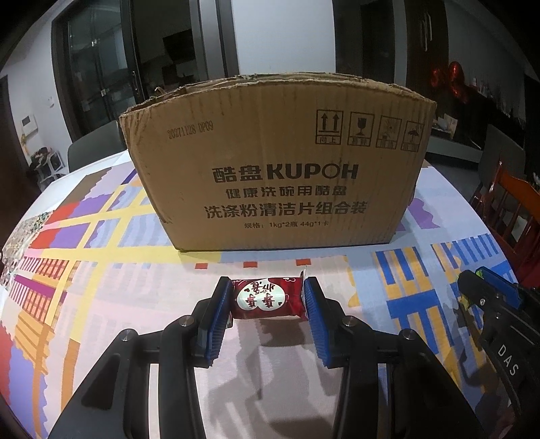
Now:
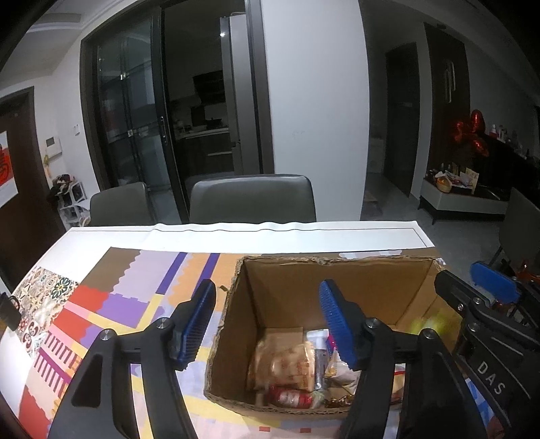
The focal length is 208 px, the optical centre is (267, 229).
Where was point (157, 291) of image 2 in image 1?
[122, 183]
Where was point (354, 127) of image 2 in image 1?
[319, 61]
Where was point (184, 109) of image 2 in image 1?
[155, 71]
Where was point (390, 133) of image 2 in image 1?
hidden
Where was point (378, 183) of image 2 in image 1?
hidden
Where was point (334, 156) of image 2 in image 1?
hidden
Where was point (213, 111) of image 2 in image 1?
[184, 67]
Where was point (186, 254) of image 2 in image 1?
hidden
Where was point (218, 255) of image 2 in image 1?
hidden
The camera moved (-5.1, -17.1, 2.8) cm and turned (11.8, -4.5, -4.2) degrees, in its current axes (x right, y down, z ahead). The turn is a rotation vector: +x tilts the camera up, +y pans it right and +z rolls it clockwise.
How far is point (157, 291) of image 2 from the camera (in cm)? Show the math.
In image 1: (122, 183)
Lens distortion: too large to triangulate
Depth ≈ 37.4 cm
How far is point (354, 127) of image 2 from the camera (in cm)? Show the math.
In image 1: (319, 61)
Lens distortion: too large to triangulate
Depth ≈ 104.7 cm
